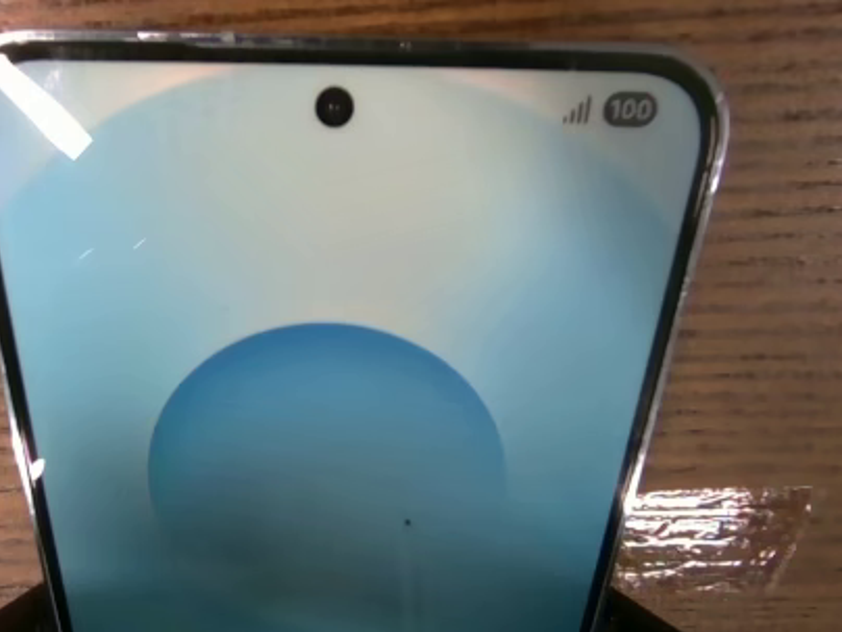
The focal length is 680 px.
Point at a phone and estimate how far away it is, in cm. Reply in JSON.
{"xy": [336, 242], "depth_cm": 6.5}
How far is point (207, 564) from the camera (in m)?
0.08
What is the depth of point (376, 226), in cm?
6.4
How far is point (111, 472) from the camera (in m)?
0.07
